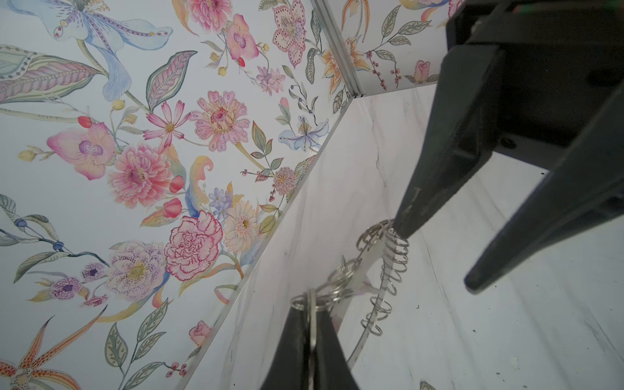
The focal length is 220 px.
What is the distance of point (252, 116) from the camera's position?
2.057 ft

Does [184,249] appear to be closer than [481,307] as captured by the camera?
No

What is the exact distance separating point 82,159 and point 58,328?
0.289 m

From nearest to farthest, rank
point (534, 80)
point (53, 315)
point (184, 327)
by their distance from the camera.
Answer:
point (534, 80)
point (53, 315)
point (184, 327)

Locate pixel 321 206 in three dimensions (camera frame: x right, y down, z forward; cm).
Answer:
(3.5, 4.3, 61.4)

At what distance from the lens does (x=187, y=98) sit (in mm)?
505

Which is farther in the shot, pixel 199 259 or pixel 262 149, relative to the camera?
pixel 262 149

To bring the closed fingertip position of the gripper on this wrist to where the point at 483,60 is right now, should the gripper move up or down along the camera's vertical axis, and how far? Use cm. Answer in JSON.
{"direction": "up", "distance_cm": 9.9}

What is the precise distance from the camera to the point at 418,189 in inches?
3.83

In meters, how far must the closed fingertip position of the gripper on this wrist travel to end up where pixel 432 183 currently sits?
0.079

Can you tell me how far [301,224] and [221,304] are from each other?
304mm

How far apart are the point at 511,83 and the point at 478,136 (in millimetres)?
24

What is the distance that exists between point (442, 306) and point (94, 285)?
2.073ft

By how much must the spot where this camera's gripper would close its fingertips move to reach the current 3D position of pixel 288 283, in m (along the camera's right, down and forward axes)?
(-0.048, 0.159, 0.431)

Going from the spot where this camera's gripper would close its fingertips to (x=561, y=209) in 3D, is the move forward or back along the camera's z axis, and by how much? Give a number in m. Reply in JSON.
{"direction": "back", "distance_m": 0.026}

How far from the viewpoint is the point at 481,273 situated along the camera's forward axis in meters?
0.080

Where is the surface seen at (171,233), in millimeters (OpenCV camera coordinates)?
(-319, 97, 511)

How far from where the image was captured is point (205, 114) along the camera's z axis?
0.536 meters

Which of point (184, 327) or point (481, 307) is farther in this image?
point (184, 327)

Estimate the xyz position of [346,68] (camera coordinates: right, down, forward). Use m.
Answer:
(0.147, -0.434, 0.837)

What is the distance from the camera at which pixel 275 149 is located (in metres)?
0.693

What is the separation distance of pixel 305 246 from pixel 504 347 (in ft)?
1.267

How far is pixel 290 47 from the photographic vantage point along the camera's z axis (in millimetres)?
682

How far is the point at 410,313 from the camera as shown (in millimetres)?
362

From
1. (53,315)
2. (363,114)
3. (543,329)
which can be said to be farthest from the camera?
(363,114)

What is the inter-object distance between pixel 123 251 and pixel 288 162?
0.469m

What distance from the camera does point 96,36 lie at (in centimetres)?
39.0
